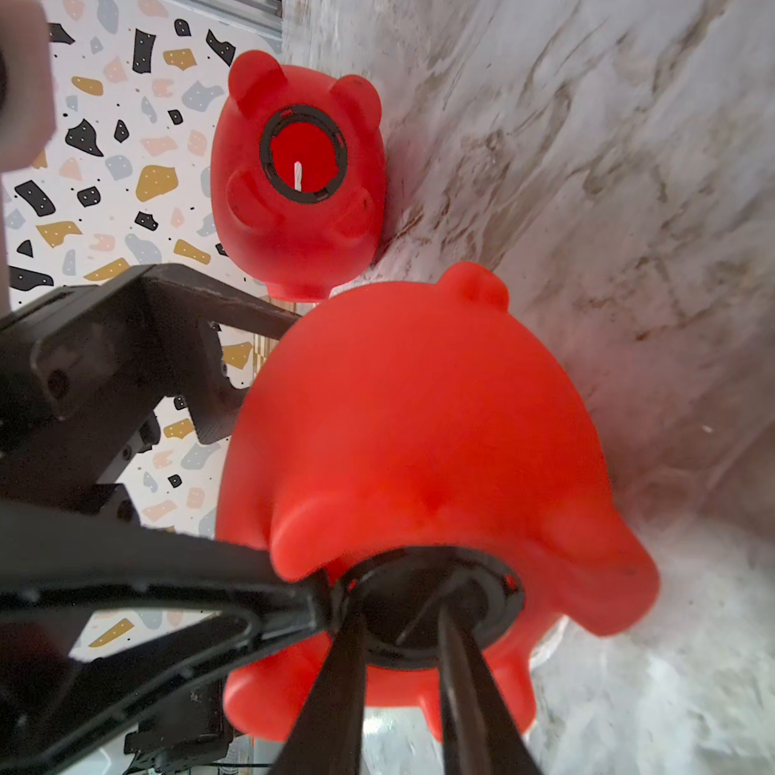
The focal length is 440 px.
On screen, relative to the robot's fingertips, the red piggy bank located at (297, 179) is higher.
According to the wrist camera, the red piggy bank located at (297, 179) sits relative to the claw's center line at 0.076 m up.
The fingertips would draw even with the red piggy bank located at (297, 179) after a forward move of 0.189 m.
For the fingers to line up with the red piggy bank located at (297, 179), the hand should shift 0.058 m left.
